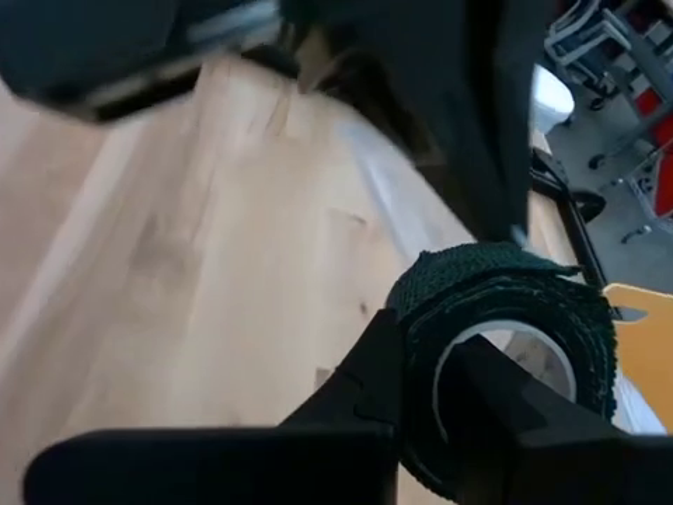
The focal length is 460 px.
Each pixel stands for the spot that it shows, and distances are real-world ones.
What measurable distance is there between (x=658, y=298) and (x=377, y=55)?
1.241 feet

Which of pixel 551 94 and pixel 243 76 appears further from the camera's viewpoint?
pixel 551 94

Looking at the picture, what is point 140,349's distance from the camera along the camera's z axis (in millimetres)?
279

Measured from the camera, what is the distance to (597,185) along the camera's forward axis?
292.0 cm

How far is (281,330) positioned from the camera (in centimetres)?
32.6

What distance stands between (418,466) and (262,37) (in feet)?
0.339

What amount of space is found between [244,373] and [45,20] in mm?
247

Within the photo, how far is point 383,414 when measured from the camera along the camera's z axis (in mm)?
61

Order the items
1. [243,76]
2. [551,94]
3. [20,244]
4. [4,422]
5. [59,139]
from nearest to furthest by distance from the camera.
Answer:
[4,422] < [20,244] < [59,139] < [243,76] < [551,94]

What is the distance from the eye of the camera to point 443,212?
0.496m

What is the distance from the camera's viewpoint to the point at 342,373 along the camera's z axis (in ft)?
0.242

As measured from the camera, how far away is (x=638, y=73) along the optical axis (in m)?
3.341

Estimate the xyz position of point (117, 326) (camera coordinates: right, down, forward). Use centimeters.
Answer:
(-13.0, 4.4, 28.2)

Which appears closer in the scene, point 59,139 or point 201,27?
point 201,27

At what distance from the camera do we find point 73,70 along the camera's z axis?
0.271 feet

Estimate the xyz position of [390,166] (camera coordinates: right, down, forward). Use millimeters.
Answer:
(61, -95, 499)

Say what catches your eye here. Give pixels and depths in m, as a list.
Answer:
- dark green bandage roll (509, 330): 0.097 m

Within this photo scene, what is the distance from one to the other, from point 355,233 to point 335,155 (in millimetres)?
99
